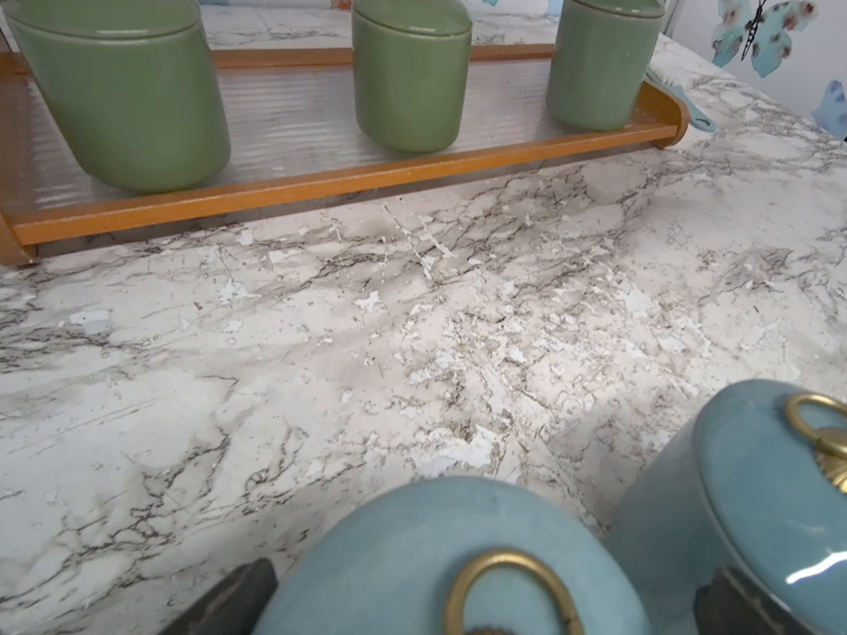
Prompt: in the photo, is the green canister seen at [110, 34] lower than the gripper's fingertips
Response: No.

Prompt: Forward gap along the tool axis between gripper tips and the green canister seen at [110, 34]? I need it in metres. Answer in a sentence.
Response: The axial distance from the jaws to the green canister seen at [110, 34] is 0.156 m.

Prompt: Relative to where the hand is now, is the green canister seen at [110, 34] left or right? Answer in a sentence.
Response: The side of the gripper that the green canister seen at [110, 34] is on is the left.

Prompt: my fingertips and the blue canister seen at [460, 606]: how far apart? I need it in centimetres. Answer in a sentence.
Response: The separation between the fingertips and the blue canister seen at [460, 606] measures 2.4 cm.

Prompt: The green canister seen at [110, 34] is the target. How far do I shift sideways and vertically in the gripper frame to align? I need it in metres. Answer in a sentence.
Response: The sideways and vertical offset from the gripper's axis to the green canister seen at [110, 34] is 0.155 m left and 0.106 m up.

